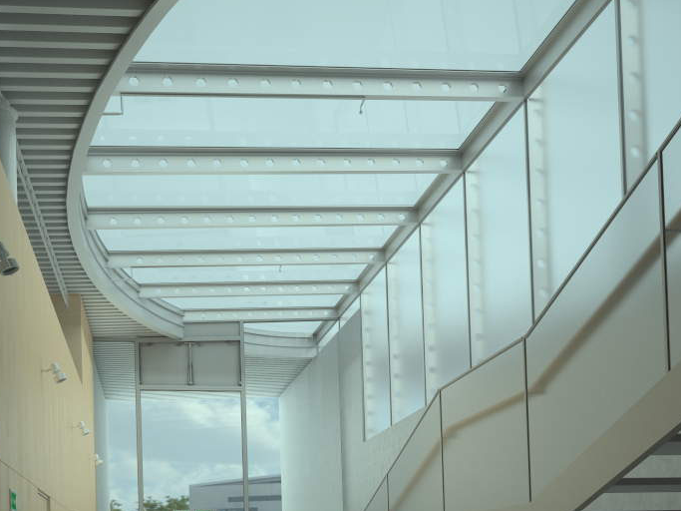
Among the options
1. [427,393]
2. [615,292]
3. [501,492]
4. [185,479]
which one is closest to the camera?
[615,292]

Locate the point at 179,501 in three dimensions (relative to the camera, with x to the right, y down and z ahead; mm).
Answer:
(-3047, 4436, 15482)

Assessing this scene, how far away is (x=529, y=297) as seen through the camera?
8913mm

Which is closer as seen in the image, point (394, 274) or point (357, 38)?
point (357, 38)

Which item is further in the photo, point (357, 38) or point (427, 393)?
point (427, 393)

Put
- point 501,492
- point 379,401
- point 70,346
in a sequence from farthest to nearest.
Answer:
point 379,401, point 70,346, point 501,492

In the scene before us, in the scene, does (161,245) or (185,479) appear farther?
(185,479)

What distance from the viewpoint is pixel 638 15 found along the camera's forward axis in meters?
7.58

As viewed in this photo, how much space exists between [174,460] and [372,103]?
8.61m

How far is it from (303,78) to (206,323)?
28.0ft

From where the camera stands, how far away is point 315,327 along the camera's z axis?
679 inches

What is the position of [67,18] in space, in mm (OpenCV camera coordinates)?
(-1988, -1620, 7065)

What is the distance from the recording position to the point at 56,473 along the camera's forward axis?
850cm

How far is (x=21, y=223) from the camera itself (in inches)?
280

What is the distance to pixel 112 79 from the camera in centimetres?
772

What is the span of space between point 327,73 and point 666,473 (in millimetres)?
5021

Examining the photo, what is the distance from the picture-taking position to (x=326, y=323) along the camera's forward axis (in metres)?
17.3

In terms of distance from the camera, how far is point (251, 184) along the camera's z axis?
11433 millimetres

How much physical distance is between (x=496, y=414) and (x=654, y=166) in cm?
199

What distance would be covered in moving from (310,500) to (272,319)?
3.59 m

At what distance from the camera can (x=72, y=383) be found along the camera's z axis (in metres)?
11.1

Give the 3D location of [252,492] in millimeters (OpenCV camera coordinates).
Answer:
(-1696, 4357, 15840)

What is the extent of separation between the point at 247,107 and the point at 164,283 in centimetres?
609
